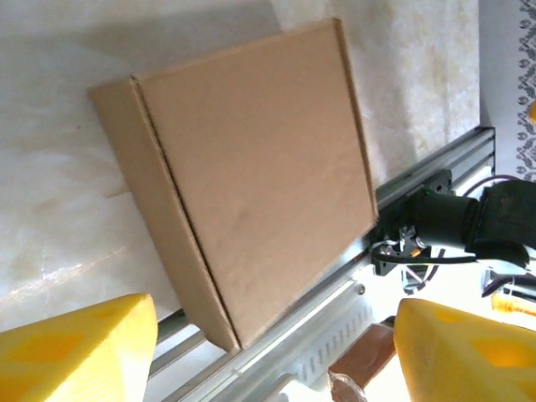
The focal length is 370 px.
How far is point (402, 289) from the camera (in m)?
0.446
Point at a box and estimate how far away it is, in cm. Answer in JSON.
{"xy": [236, 141], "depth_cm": 18.9}
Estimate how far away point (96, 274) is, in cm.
19.4
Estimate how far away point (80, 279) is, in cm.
18.9
